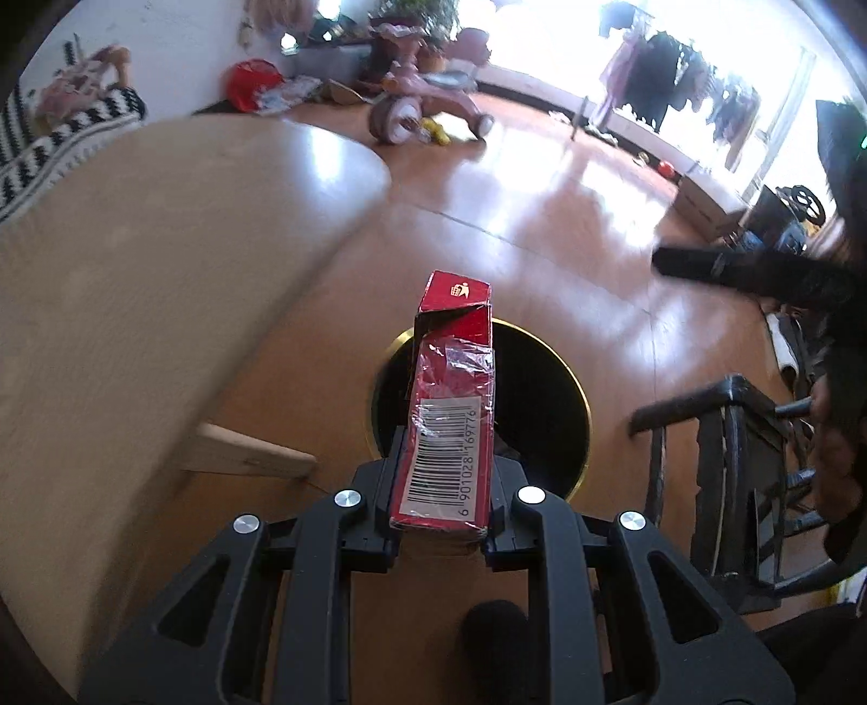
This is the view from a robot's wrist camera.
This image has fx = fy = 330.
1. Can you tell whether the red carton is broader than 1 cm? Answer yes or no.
yes
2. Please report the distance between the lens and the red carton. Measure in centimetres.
Roughly 7.9 cm from the viewpoint.
